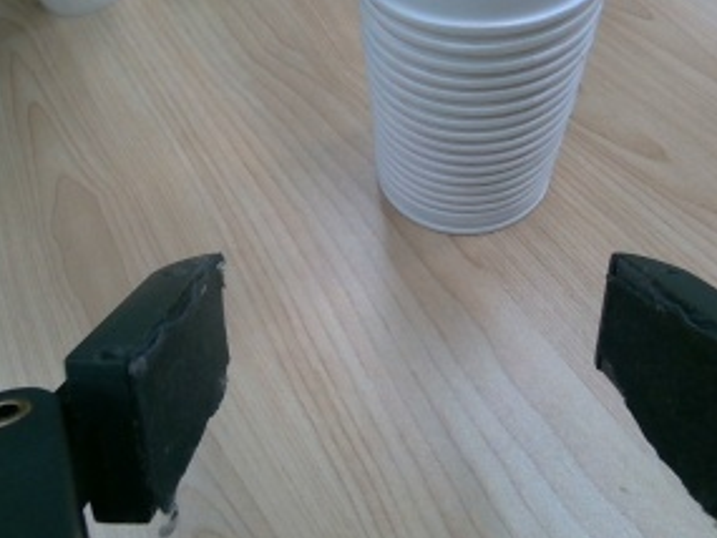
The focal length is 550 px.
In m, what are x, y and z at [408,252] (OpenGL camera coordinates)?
(0.020, 0.006, -0.215)

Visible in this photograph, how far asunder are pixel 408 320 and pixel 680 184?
12.4 cm

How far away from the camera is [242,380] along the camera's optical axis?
196 millimetres

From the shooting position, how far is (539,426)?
0.177 m

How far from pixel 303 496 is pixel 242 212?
0.117 meters

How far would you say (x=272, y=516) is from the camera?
17.3 cm

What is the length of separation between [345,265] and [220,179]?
0.244 ft

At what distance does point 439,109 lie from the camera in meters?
0.162

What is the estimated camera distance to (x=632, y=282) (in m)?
0.087

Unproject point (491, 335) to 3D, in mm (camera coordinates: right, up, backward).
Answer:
(47, -24, -194)

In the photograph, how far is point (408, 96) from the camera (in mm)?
162

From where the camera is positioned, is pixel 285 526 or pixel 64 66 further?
pixel 64 66

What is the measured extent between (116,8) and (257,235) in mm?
192

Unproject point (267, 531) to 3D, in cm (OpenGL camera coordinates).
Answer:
(-2.8, -8.1, -17.1)

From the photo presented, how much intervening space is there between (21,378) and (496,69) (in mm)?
199

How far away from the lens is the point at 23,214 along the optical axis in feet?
0.808

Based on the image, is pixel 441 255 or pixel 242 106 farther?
pixel 242 106

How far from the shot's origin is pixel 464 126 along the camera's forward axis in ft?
0.543

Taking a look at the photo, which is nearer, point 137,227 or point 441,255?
point 441,255

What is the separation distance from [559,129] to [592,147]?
0.057 meters

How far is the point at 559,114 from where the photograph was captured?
0.570 ft

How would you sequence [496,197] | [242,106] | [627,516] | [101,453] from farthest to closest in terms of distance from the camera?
[242,106]
[496,197]
[627,516]
[101,453]

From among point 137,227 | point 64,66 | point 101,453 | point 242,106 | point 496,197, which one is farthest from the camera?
point 64,66
